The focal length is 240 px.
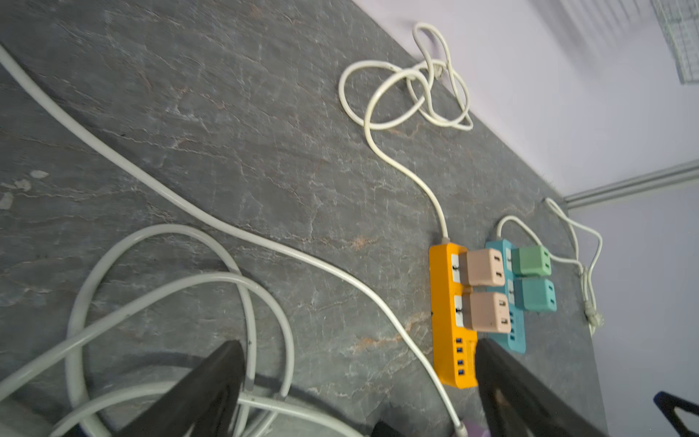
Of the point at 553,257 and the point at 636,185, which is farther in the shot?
the point at 636,185

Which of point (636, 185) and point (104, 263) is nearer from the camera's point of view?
point (104, 263)

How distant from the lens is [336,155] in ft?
0.99

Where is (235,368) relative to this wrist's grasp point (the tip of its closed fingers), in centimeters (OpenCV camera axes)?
(-4.3, 0.2, -0.5)

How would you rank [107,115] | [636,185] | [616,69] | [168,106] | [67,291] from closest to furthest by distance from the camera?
[67,291] → [107,115] → [168,106] → [616,69] → [636,185]

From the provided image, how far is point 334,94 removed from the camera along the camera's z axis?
1.071 feet

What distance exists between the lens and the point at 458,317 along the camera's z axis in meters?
0.30

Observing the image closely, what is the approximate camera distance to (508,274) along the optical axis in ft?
1.29

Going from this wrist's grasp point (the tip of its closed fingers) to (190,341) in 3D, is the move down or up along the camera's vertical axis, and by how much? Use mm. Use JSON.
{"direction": "down", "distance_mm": 38}

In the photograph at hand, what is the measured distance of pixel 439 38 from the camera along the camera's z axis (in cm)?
44.0

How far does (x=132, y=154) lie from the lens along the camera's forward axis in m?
0.19

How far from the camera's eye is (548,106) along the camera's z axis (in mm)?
532

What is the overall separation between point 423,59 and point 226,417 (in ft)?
1.78

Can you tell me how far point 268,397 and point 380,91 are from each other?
13.08 inches

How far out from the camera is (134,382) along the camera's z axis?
163mm

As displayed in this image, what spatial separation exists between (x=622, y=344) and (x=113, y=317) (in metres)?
0.91

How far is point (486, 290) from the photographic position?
1.243ft

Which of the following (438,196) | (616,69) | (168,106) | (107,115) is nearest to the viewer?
(107,115)

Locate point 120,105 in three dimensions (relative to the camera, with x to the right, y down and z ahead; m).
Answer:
(-0.188, -0.082, 0.197)

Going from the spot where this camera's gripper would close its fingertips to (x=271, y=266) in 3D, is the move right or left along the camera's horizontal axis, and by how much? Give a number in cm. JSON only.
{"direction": "left", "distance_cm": 7.6}

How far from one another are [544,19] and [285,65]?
44.0 cm

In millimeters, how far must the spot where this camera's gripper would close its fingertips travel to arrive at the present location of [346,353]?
172

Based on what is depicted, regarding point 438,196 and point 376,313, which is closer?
point 376,313

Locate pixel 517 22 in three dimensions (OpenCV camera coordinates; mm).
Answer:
(278, -307, 418)

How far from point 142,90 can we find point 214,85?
0.06 meters

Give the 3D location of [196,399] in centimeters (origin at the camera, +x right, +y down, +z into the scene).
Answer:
(-4.4, 4.9, 6.9)

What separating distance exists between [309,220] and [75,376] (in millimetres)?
185
